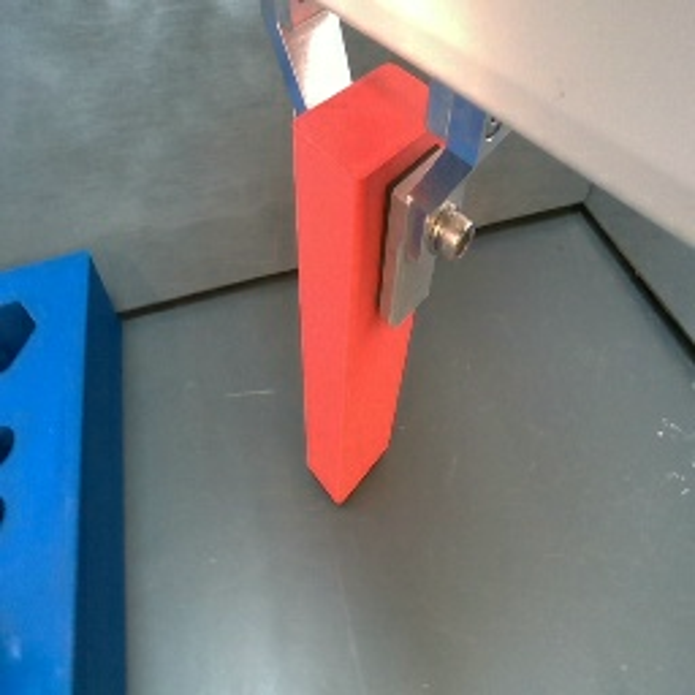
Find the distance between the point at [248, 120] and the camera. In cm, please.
About 28.5 centimeters from the camera.
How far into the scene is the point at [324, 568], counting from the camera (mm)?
It's roughly 210 millimeters from the lens.
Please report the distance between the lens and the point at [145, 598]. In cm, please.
Approximately 20.2 centimeters.
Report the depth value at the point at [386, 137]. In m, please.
Roughly 0.117 meters from the viewpoint.
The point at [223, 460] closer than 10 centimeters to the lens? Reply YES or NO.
NO
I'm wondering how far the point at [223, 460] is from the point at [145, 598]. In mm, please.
The distance is about 63 millimeters.
